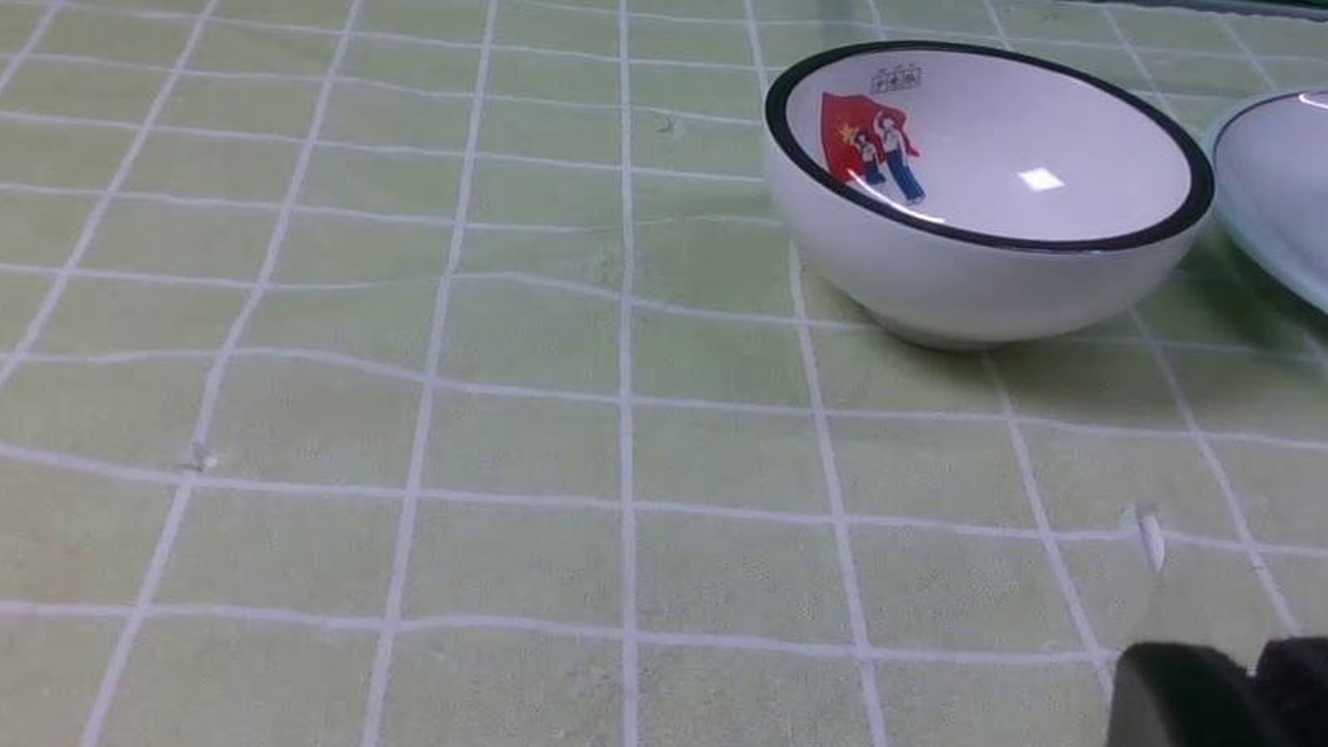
Quick check: width of the bowl at (989,192)?
[A] 17.7 cm
[B] 10.7 cm
B
Report the depth value at the bowl at (989,192).
[A] 94.9 cm
[B] 41.8 cm
[C] 63.0 cm
B
